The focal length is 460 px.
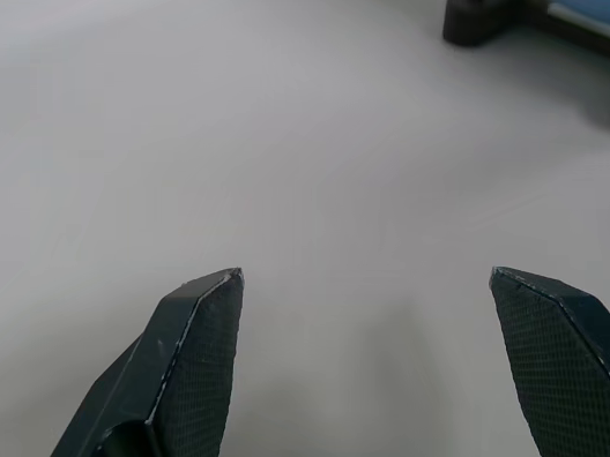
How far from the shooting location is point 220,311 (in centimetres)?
8.5

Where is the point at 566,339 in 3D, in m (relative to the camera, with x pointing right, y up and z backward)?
(0.041, -0.017, -0.069)

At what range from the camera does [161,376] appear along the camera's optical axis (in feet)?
0.202

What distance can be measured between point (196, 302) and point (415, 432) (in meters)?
0.060

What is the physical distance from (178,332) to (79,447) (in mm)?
19

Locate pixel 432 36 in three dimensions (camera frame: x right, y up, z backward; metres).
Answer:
(0.064, 0.097, -0.229)

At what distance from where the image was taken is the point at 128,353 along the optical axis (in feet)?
0.223

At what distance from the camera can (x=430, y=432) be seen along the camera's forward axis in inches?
3.89

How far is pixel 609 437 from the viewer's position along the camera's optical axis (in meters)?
0.059

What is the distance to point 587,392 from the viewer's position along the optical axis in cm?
6.3

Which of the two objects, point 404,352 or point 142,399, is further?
point 404,352

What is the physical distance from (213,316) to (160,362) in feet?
0.060

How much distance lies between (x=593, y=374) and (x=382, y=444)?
51 millimetres

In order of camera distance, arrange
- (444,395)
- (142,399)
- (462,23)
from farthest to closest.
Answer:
(462,23), (444,395), (142,399)

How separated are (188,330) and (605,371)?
0.060 m

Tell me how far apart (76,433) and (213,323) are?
28 mm

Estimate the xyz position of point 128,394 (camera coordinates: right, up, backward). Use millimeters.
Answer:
(-23, -22, -60)

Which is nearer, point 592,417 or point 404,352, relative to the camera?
point 592,417

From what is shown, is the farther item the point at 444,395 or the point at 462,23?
the point at 462,23

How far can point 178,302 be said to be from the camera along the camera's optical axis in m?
0.076

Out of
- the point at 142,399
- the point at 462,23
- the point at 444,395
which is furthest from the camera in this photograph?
the point at 462,23

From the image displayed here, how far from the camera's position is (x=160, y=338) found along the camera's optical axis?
0.223 ft

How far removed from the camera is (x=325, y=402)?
0.108 m
